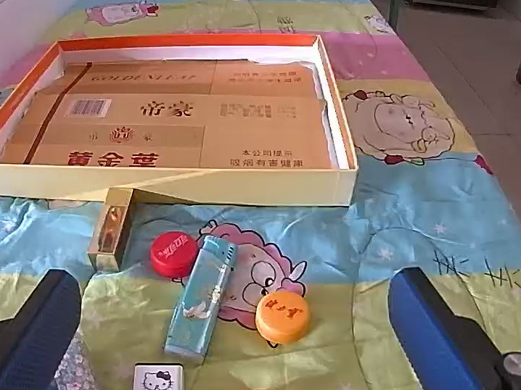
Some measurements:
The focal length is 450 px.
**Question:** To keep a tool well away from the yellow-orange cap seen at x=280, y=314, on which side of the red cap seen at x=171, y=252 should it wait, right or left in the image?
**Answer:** left

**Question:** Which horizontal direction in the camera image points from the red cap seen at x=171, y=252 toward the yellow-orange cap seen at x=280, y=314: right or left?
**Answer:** right

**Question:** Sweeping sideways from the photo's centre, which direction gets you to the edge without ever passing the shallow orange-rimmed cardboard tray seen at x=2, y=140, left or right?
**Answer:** right

